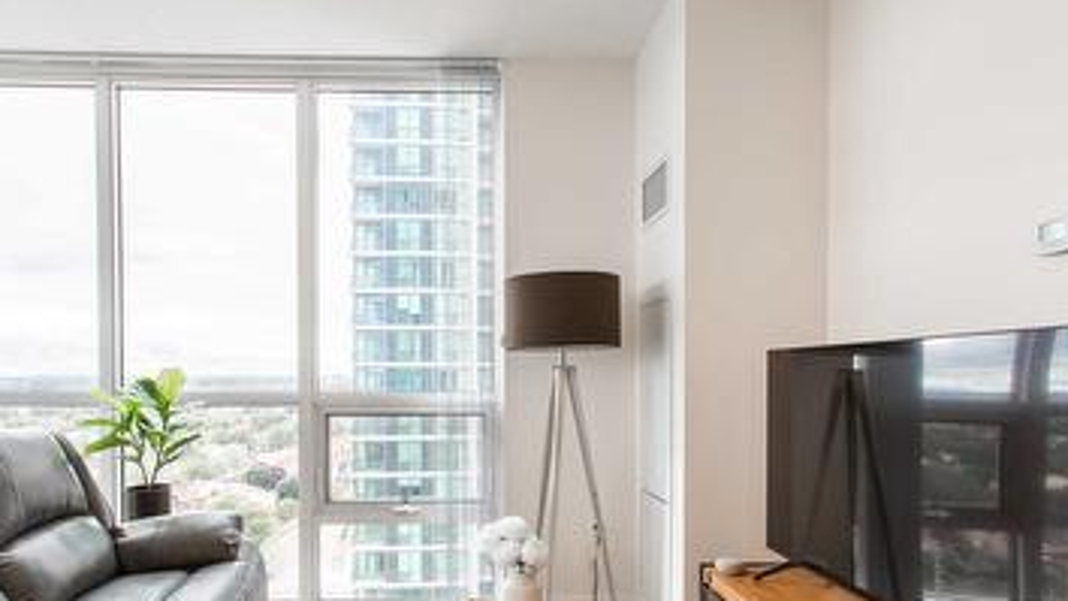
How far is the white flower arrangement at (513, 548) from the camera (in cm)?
191.5
